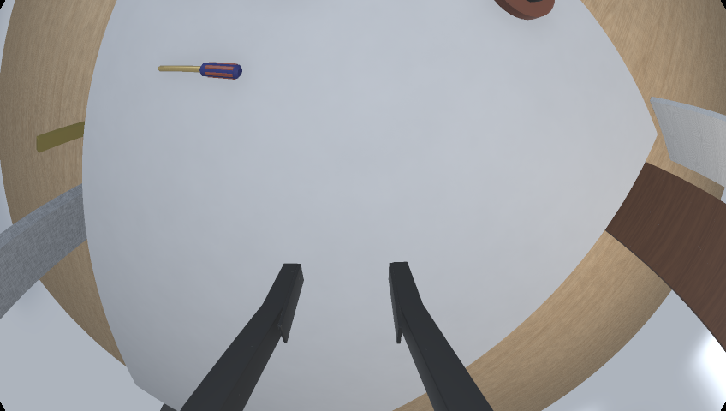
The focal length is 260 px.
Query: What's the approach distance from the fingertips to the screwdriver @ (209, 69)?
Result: 0.156 m.
